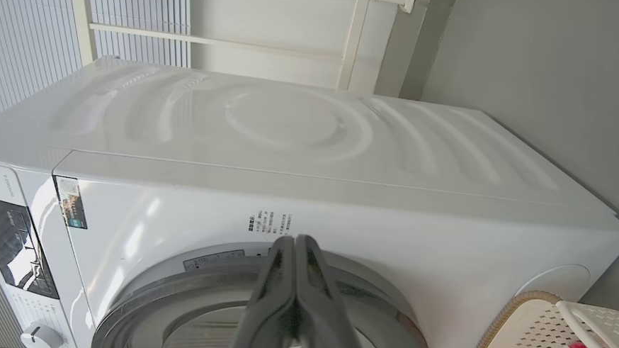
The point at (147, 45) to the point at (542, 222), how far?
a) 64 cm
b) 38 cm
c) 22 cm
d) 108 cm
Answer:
d) 108 cm
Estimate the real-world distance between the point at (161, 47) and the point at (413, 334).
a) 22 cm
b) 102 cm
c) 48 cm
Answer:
b) 102 cm
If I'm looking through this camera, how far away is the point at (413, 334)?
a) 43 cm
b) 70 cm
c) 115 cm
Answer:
a) 43 cm
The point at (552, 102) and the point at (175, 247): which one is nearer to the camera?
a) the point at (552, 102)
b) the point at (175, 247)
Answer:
b) the point at (175, 247)
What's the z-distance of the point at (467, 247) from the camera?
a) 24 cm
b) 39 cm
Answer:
b) 39 cm
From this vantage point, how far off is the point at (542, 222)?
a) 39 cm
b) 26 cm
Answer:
a) 39 cm
